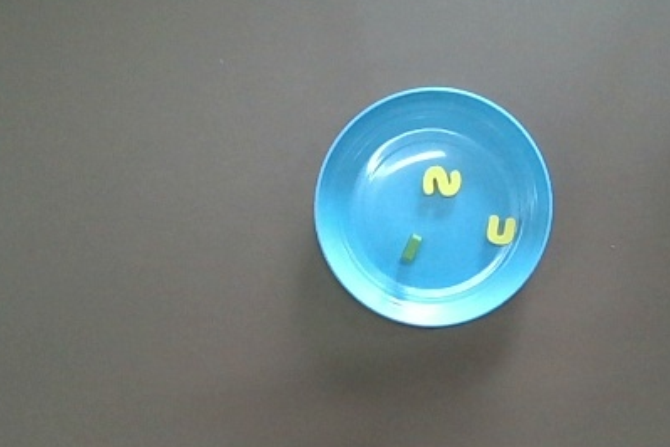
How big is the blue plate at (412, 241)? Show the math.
True size ≈ 19.5 cm
Opposite edges: (349, 291), (517, 123)
Size in pixels = sqrt((517 - 349)^2 + (291 - 123)^2) = 238 px
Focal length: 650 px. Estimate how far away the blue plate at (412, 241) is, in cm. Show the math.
Distance = focal length * true size / size in pixels = 650 * 19.5 / 238 = 53.3 cm
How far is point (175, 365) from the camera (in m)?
0.577
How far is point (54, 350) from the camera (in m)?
0.576
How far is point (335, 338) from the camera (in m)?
0.575
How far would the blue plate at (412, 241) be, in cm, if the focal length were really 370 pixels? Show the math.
Distance = focal length * true size / size in pixels = 370 * 19.5 / 238 = 30.3 cm
